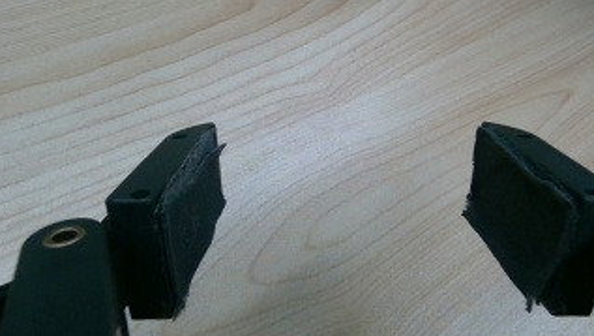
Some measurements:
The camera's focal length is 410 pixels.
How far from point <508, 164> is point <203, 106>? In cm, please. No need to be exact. 12 centimetres
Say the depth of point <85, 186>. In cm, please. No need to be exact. 14 centimetres
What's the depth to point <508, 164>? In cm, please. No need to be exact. 9 centimetres
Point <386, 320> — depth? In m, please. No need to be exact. 0.13 metres
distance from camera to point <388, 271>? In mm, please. 136 millimetres
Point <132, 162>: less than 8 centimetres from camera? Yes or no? no
